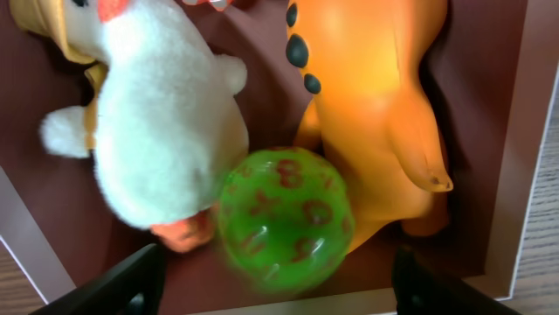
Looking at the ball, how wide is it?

Something like 57 millimeters.

